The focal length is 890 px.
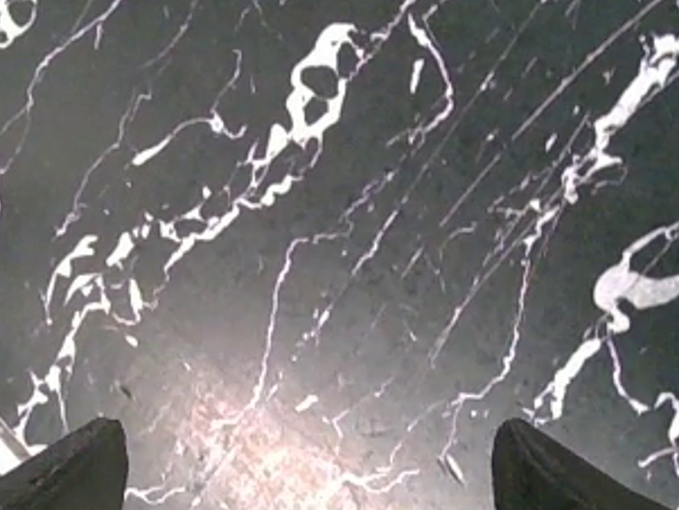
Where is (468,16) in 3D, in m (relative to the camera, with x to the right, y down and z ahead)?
(0.041, -0.077, 0.293)

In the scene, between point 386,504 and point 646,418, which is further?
point 386,504

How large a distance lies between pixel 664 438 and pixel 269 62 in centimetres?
18.5

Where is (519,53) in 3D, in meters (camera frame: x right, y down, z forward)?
(0.056, -0.063, 0.283)

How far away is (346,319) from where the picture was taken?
0.29 meters

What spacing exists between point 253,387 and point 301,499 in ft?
0.14

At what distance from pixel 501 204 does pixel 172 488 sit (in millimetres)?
152

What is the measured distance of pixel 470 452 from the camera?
26.7 centimetres

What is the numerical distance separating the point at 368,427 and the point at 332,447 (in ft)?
0.05

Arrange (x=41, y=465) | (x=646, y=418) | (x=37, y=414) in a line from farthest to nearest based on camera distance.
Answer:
(x=37, y=414), (x=646, y=418), (x=41, y=465)

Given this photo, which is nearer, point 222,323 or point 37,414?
point 222,323

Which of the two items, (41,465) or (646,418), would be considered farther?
(646,418)

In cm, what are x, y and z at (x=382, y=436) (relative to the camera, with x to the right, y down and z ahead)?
(1.4, 5.8, 28.0)

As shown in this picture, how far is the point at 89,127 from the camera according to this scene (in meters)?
0.36

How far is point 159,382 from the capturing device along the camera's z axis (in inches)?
12.65

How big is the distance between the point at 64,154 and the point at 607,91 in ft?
0.70

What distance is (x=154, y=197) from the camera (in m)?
0.34

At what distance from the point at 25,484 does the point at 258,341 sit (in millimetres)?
201

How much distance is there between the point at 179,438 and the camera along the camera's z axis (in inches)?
12.33

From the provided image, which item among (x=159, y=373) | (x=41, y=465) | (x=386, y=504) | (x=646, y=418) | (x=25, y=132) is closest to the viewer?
(x=41, y=465)

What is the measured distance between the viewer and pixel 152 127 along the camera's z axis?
1.124 feet

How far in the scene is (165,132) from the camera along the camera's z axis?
1.113 feet

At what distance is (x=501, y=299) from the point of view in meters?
0.27
